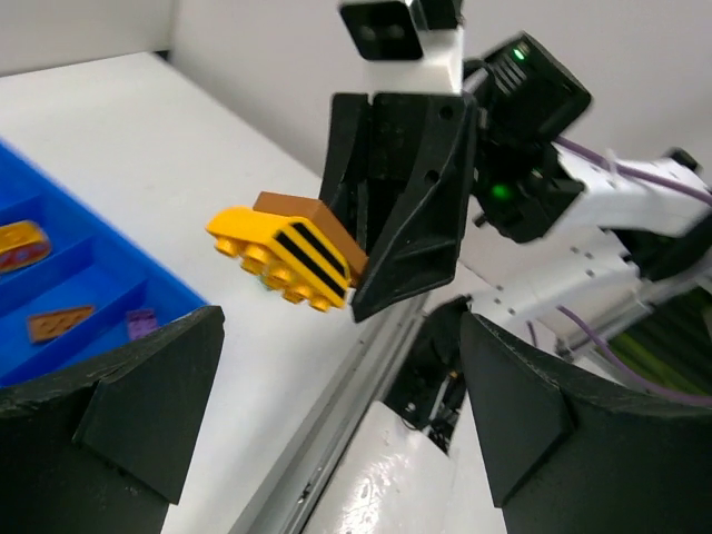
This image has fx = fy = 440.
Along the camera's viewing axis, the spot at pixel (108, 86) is 77.0 cm out.
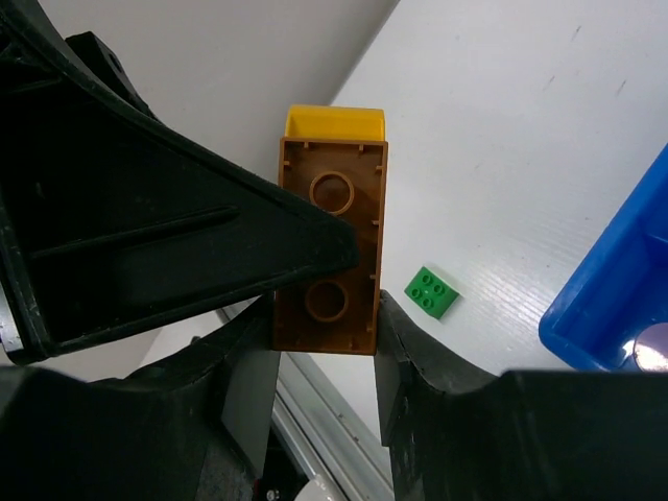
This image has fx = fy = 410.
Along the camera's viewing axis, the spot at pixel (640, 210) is 23.1 cm out.
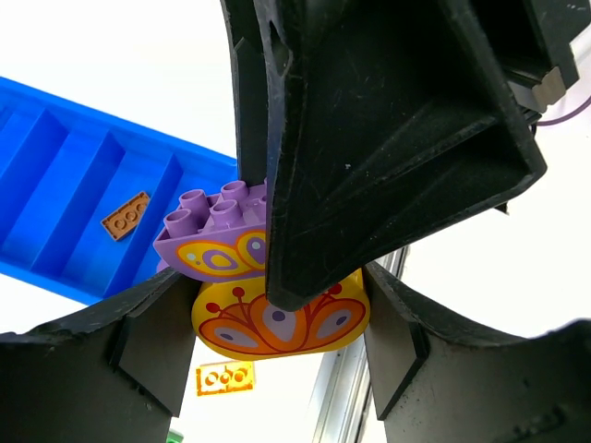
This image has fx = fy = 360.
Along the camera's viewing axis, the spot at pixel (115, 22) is 54.2 cm out.
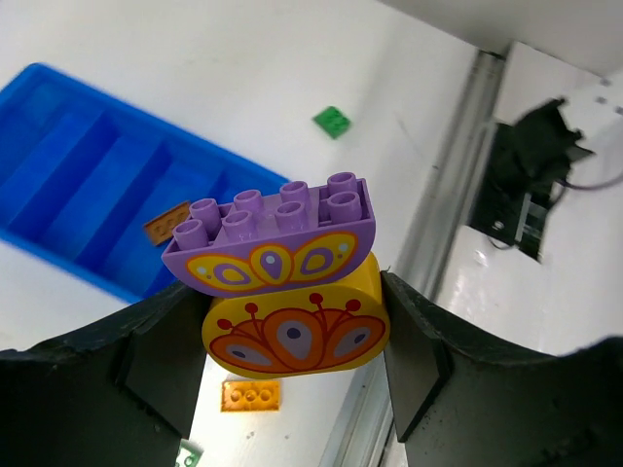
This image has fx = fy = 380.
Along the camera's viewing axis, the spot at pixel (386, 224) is 53.1 cm out.
